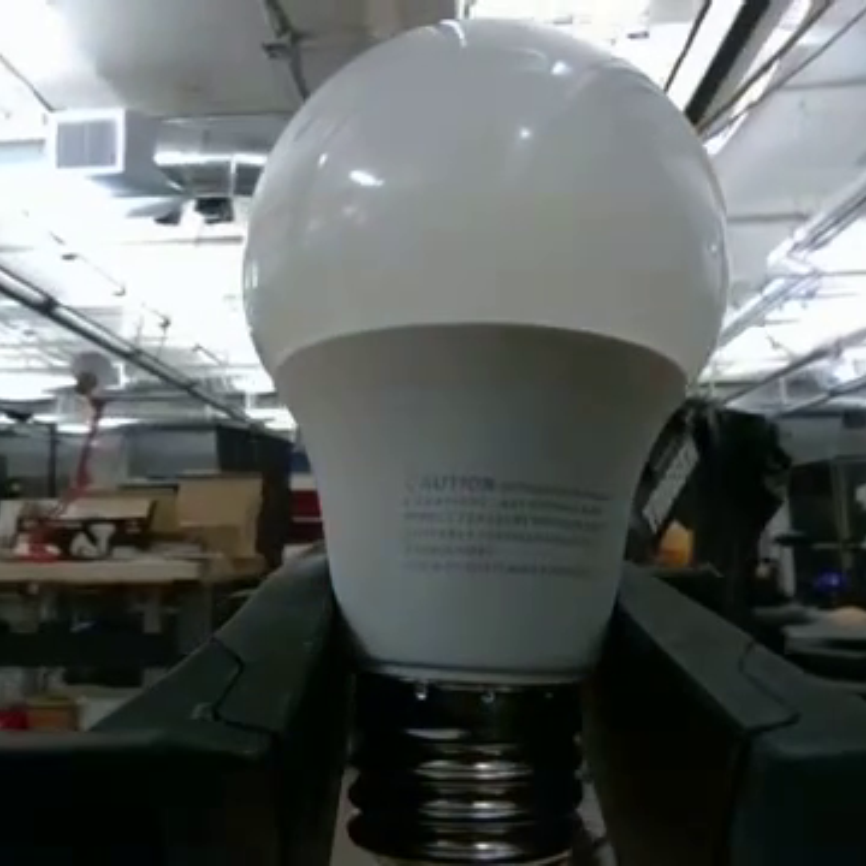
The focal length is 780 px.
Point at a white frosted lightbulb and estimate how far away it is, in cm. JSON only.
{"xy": [489, 263], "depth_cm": 7.7}
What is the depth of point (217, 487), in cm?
250.4
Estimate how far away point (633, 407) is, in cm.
8.3
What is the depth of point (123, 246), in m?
4.43
